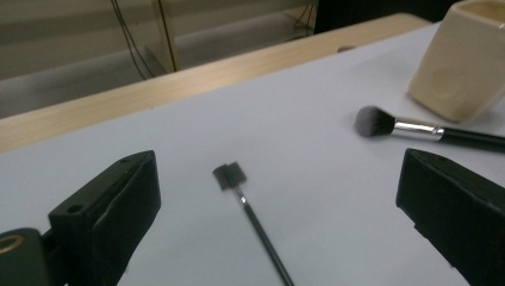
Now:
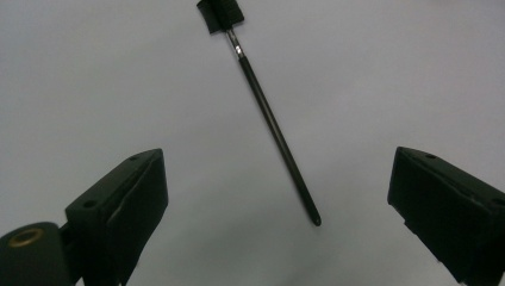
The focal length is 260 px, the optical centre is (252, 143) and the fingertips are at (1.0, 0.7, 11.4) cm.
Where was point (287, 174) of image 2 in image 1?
out of view
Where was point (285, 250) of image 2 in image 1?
out of view
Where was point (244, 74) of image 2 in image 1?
[248, 217]
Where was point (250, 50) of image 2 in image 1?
[252, 199]
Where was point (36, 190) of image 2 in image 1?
out of view
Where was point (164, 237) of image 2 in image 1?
out of view
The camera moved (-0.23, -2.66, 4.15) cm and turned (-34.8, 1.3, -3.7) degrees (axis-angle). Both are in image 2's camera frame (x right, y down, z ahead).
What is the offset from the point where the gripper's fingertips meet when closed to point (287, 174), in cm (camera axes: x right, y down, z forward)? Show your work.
Same point in image 1: out of view, so can't triangulate
Depth ≈ 16.3 cm
Right of the camera = (x - centre x) * depth / focal length = (287 - 252) * 16.3 / 260 = 2.2 cm
Down from the camera = (y - centre y) * depth / focal length = (174 - 143) * 16.3 / 260 = 1.9 cm
Offset = (right, down, depth) - fingertips = (2.2, 1.9, 16.3) - (1.0, 0.7, 11.4) = (1.2, 1.2, 4.9) cm
Between the fingers? no
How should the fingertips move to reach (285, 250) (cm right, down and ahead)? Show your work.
Same point in image 1: out of view, so can't triangulate
Depth ≈ 15.7 cm
Right of the camera = (x - centre x) * depth / focal length = (285 - 252) * 15.7 / 260 = 2.0 cm
Down from the camera = (y - centre y) * depth / focal length = (250 - 143) * 15.7 / 260 = 6.5 cm
Offset = (right, down, depth) - fingertips = (2.0, 6.5, 15.7) - (1.0, 0.7, 11.4) = (1.0, 5.8, 4.3) cm
Between the fingers? no
